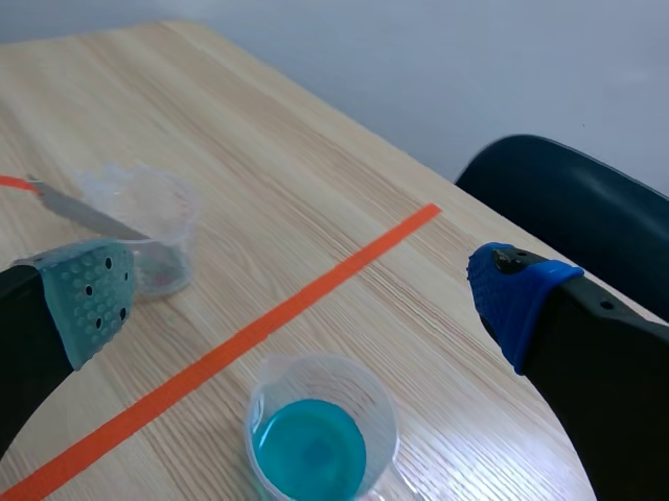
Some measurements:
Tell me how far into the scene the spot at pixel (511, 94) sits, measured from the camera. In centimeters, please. 103.3
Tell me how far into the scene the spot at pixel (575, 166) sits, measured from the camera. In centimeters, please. 53.4
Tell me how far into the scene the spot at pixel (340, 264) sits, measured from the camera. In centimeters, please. 44.3
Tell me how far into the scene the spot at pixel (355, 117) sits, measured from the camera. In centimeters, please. 102.4
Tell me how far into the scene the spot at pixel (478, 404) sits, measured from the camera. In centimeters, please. 35.9
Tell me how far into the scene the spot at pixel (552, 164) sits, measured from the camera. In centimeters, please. 54.2
